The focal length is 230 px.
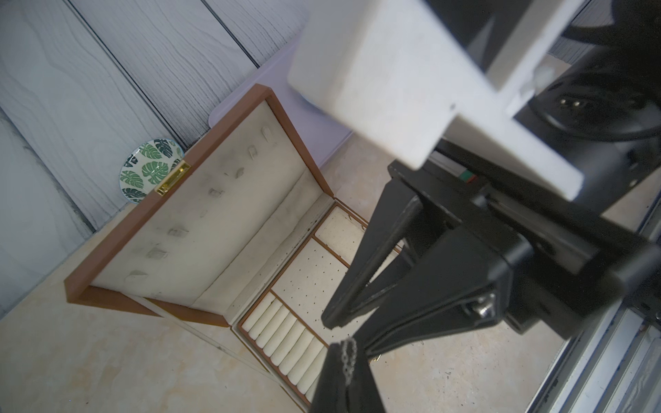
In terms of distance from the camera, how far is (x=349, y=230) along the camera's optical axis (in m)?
0.338

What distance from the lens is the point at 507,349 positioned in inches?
12.82

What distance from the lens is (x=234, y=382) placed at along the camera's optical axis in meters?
0.342

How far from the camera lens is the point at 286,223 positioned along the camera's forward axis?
13.12 inches

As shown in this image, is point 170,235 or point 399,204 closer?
point 399,204

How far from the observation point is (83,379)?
14.27 inches

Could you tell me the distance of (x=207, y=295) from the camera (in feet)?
0.952

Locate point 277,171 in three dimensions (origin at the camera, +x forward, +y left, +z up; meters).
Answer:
(0.285, 0.074, 0.054)

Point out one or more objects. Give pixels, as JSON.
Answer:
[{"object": "thin silvery jewelry chain", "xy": [348, 357]}]

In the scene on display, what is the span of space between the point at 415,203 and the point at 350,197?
12.11 inches

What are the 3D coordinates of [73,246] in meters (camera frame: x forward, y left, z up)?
(0.417, 0.479, -0.047)

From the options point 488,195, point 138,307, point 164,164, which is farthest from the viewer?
point 164,164

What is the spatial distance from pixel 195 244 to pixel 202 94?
14.16 inches

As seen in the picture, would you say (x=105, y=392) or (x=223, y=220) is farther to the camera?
(x=105, y=392)

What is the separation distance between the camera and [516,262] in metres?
0.079

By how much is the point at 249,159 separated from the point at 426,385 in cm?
35.9

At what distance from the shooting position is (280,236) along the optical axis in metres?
0.335

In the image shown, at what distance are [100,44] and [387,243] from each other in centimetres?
50.1
